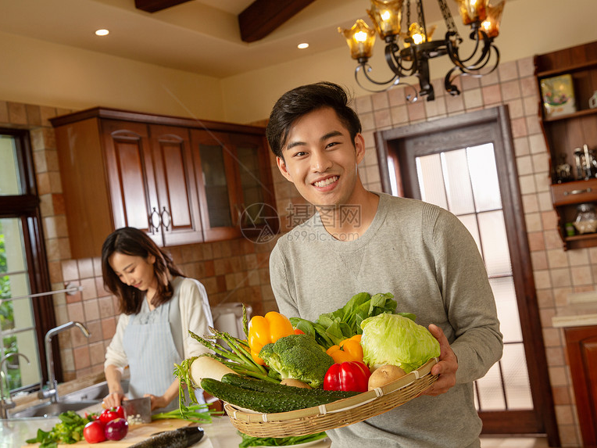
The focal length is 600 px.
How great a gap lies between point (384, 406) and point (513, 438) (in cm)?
341

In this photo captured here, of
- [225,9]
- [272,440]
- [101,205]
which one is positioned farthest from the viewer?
[225,9]

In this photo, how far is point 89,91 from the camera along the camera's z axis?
11.5ft

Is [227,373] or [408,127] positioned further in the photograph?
[408,127]

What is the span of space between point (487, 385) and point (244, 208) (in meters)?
2.04

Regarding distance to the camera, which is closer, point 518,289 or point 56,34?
point 56,34

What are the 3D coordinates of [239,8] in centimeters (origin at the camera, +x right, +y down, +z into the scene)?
(-37, -136, 382)

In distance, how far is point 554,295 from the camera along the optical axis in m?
3.71

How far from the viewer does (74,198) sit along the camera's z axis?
3237mm

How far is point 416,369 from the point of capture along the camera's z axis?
1.04 metres

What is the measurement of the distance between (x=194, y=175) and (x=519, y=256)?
2.13 metres

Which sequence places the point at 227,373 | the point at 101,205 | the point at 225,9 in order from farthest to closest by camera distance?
the point at 225,9, the point at 101,205, the point at 227,373

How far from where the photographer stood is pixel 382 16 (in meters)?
2.15

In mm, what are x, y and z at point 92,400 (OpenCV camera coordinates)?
(-1001, 859, 2936)

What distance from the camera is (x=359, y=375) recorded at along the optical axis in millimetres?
1012

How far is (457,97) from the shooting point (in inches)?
153

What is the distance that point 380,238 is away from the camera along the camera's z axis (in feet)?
4.18

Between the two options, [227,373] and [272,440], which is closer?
[227,373]

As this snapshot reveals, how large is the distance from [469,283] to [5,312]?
2.65m

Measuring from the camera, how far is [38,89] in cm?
321

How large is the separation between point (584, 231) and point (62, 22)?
310 centimetres

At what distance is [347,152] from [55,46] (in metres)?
2.64

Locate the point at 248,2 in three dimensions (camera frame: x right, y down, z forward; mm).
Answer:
(-316, -1389, 3786)
